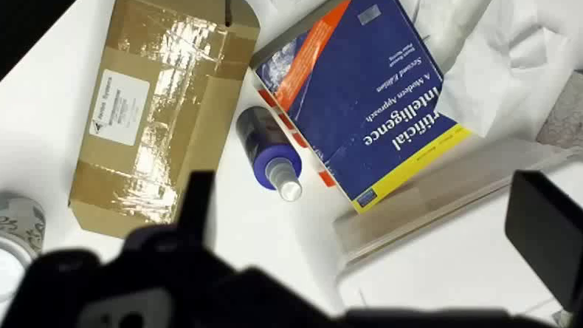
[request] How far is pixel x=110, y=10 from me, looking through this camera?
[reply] Close to 586 mm.
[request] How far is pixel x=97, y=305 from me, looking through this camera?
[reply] Close to 106 mm.
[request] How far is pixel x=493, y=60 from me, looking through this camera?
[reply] Close to 666 mm.
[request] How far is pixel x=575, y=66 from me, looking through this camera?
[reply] Close to 757 mm.
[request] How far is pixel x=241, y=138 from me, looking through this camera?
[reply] Close to 636 mm.
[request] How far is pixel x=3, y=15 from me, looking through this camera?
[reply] Close to 1254 mm.
